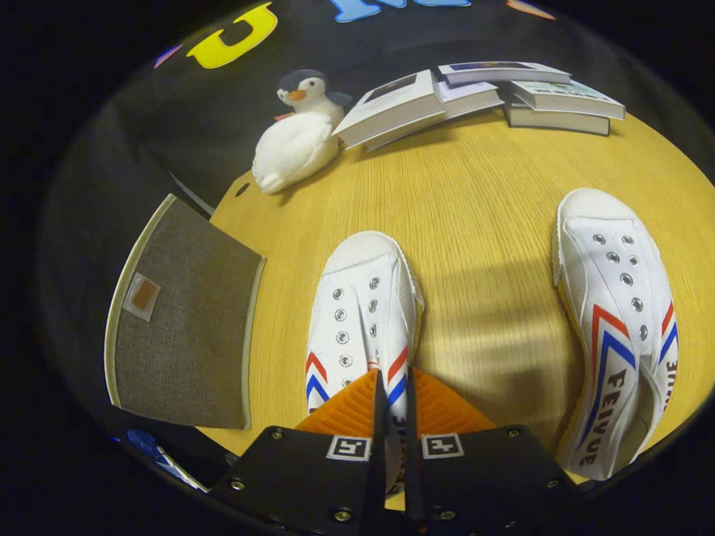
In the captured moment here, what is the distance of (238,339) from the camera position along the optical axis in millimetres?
256

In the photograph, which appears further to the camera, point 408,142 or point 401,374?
point 408,142

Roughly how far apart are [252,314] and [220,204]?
1.942ft

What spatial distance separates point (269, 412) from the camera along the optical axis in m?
0.208

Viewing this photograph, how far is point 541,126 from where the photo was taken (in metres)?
0.214

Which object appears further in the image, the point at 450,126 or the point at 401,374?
the point at 450,126

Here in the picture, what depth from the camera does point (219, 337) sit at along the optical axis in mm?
231

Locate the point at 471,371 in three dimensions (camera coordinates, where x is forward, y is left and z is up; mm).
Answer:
(143, -78, -84)

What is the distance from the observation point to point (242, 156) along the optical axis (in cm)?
71.4

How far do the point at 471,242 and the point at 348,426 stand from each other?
182 millimetres

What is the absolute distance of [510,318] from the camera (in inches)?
5.76

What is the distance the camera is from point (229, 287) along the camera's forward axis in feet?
0.866

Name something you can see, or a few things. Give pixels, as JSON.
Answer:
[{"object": "box", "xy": [183, 327]}]

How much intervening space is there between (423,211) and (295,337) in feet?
0.648

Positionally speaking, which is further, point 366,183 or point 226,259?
point 366,183

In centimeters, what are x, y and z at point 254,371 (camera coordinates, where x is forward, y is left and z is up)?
(24.5, 12.5, -13.4)

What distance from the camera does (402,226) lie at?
24.0 centimetres

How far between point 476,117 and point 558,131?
5.39 inches
